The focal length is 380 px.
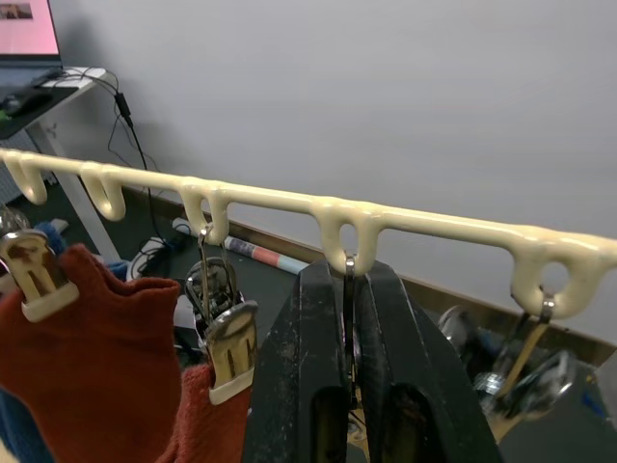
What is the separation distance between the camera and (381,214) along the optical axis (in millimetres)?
83

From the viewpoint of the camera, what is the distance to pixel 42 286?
0.14 metres

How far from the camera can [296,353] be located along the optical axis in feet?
0.21

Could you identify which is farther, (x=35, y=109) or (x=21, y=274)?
(x=35, y=109)

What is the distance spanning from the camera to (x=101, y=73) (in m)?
0.94

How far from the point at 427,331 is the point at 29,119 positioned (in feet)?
3.46

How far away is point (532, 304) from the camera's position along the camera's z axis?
0.266ft

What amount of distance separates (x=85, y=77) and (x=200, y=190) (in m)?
1.06

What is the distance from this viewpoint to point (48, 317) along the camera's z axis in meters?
0.15

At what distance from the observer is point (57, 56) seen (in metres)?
0.95

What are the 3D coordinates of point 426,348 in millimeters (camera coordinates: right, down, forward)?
(21, 21, 66)

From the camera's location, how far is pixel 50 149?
3.026ft

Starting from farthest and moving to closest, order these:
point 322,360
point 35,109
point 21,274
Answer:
1. point 35,109
2. point 21,274
3. point 322,360

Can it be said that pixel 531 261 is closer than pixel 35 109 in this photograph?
Yes

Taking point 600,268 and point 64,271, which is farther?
point 64,271

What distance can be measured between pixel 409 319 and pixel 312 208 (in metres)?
0.03

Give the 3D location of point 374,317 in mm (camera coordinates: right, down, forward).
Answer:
(12, 17, 71)

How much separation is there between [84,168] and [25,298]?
6.1cm

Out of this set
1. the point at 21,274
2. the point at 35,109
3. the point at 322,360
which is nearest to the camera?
the point at 322,360

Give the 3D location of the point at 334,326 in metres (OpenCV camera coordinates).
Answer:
(0.005, 0.018, 0.068)

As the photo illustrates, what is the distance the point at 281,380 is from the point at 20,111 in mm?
1074

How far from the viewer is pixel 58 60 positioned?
3.128 feet
